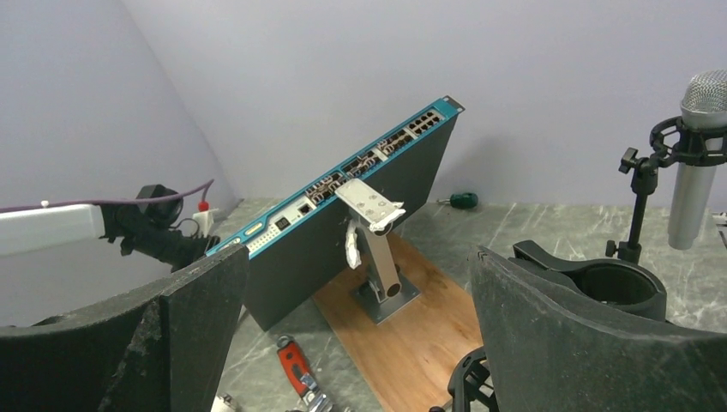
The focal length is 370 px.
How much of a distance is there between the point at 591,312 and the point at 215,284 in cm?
10.5

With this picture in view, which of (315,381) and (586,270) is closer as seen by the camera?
(586,270)

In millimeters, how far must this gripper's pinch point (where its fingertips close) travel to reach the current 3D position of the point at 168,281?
69

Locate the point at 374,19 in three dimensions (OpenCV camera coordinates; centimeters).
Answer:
(0.7, -33.5, 67.3)

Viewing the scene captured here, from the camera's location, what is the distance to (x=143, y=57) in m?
0.90

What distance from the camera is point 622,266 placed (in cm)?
23.7

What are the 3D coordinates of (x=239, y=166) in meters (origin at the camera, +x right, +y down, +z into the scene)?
(-0.381, -0.109, 1.084)

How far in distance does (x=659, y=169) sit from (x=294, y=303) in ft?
2.30

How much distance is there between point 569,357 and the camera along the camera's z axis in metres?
0.07

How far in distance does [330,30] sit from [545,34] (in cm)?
38.5

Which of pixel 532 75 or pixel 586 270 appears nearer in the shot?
pixel 586 270

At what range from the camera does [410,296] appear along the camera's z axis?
2.170 ft

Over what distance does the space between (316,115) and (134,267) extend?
56.8cm

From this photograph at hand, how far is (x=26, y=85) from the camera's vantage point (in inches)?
27.36

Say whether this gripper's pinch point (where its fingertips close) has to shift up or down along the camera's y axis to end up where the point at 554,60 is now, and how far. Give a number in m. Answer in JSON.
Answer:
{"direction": "up", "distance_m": 0.254}

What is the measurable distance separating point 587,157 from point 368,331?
509mm

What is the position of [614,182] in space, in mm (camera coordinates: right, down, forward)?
(460, -41, 695)

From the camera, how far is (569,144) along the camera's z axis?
684 millimetres

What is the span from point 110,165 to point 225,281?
894 mm

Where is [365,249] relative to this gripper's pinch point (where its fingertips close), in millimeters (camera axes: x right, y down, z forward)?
(-1, 48, 404)

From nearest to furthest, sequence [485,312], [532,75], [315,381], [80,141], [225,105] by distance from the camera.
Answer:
[485,312] → [315,381] → [532,75] → [80,141] → [225,105]

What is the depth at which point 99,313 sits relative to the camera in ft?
0.26

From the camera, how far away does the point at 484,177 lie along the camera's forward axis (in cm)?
79.4

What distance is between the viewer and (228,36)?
2.663 ft

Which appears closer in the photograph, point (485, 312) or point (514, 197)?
point (485, 312)

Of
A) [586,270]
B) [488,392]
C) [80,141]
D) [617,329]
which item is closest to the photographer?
[617,329]

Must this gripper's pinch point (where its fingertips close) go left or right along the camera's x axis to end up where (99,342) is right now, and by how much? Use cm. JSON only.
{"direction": "left", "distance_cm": 4.5}
